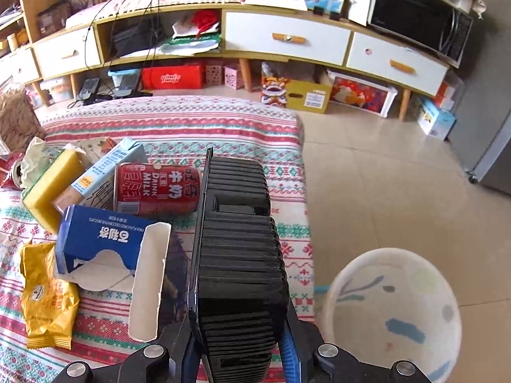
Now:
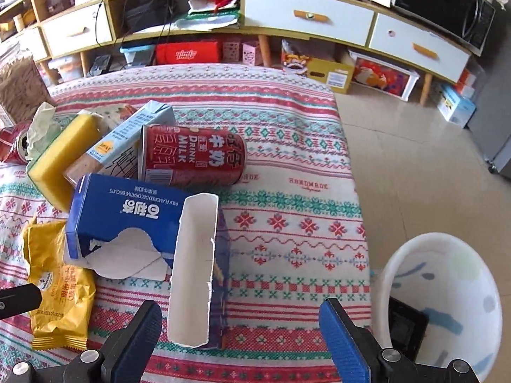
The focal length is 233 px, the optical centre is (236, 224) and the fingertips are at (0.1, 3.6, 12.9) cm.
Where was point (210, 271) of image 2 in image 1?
[160, 284]
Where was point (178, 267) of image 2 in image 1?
[138, 282]
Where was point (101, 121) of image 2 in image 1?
[83, 156]
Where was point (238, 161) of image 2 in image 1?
[194, 192]
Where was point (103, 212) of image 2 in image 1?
[84, 237]
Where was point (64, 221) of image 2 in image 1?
[54, 242]
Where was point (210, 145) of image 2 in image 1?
[169, 180]
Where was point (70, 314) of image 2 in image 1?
[58, 319]
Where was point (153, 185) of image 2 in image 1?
[124, 214]
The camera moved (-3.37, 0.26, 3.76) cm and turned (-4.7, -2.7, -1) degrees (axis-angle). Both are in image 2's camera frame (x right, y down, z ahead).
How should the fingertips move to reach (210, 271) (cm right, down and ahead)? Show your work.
Same point in image 1: (160, 284)
Lens distortion: too large to triangulate
Depth ≈ 12.8 cm
Right of the camera = (x - centre x) · depth / focal length = (210 - 236) · 12.8 / 233 = -1.4 cm
Down from the camera = (y - centre y) · depth / focal length = (271 - 224) · 12.8 / 233 = 2.6 cm
From the fingertips = (right, down, depth) - fingertips = (-1.4, 2.6, 12.8) - (0.1, 3.6, 12.9) = (-1.5, -1.0, -0.1) cm
Is that point where the fingertips would close? maybe
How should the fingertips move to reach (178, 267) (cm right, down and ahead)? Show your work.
Same point in image 1: (138, 282)
Lens distortion: too large to triangulate
Depth ≈ 12.7 cm
Right of the camera = (x - centre x) · depth / focal length = (178 - 236) · 12.7 / 233 = -3.2 cm
Down from the camera = (y - centre y) · depth / focal length = (267 - 224) · 12.7 / 233 = 2.3 cm
From the fingertips = (right, down, depth) - fingertips = (-3.2, 2.3, 12.7) - (0.1, 3.6, 12.9) = (-3.3, -1.3, -0.2) cm
Is that point where the fingertips would close? maybe
